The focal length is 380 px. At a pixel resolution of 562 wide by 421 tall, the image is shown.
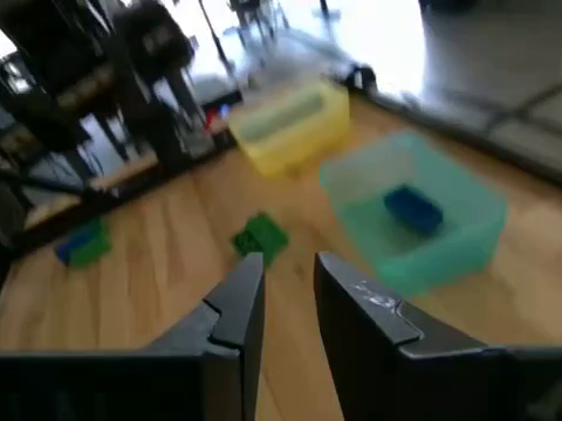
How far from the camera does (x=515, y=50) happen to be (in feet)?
6.18

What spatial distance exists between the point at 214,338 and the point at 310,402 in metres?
0.26

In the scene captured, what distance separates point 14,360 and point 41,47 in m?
0.33

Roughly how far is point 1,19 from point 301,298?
0.32 metres

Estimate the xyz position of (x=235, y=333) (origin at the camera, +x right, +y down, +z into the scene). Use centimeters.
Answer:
(-0.7, 2.0, 6.3)

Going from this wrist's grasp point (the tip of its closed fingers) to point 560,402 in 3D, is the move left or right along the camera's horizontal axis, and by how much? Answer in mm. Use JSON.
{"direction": "right", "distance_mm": 22}

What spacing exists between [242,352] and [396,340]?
0.081 feet

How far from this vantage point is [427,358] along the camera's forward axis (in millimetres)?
55

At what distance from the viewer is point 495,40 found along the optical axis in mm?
1996

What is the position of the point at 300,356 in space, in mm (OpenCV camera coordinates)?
(16, 120, 317)

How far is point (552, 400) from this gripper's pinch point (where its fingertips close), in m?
0.07

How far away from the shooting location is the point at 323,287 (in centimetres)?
9.5

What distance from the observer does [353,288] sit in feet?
0.27

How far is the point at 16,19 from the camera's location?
0.866 ft

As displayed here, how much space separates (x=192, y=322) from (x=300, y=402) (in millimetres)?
261

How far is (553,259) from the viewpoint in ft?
1.02

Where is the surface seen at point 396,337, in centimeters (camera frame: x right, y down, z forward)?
(1.9, 2.1, 6.3)

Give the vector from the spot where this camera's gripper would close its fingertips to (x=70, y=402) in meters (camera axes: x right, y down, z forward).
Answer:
(-0.025, 0.000, -0.075)

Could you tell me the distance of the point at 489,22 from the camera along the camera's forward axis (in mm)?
2143

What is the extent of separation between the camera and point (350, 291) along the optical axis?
81mm
